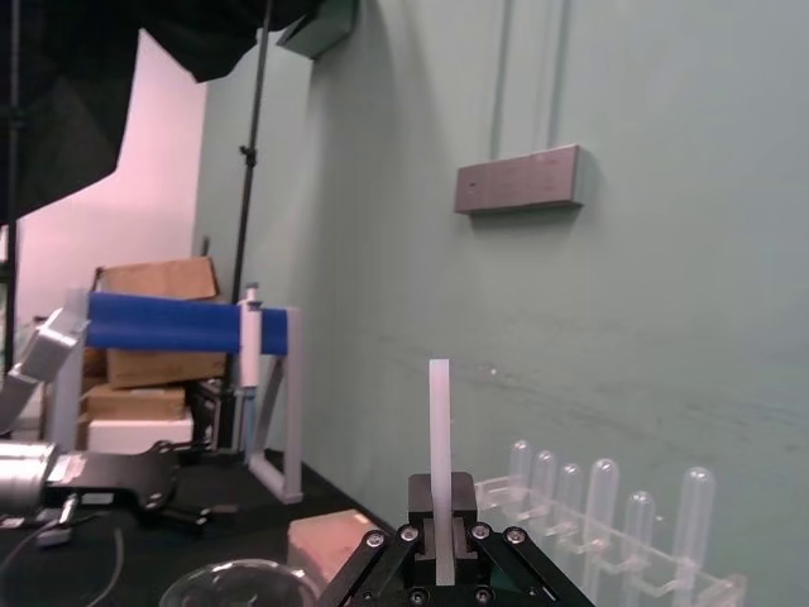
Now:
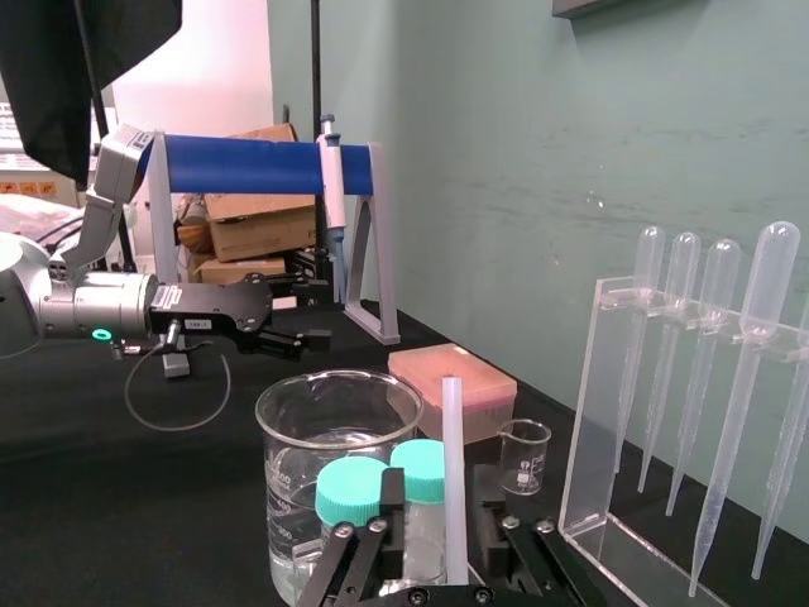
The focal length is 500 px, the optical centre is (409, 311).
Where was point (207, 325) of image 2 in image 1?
[108, 499]
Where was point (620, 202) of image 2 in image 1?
[508, 373]
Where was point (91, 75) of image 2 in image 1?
[11, 204]
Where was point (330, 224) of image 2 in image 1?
[244, 383]
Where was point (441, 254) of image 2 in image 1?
[348, 401]
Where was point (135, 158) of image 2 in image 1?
[69, 345]
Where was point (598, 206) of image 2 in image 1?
[490, 373]
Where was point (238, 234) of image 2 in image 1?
[137, 361]
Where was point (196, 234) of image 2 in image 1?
[89, 357]
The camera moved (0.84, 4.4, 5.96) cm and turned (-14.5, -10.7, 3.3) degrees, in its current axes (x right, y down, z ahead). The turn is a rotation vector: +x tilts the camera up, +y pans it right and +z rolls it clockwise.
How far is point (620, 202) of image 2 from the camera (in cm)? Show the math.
Match in image 1: (508, 373)
Lens distortion: small
Corrected for the turn = (508, 373) rotated by (14.5, 10.7, -3.3) degrees = (611, 236)
Shift in y = 236 - 202 = 34 px
Pixels from centre = 236 - 311 = -75 px
Depth = (focal length * move down - pixels from centre * move ahead) / shift = (500 * 4.4 - (-75) * 5.96) / 34 = (2200 - (-447)) / 34 = 2647 / 34 = 77.9 cm
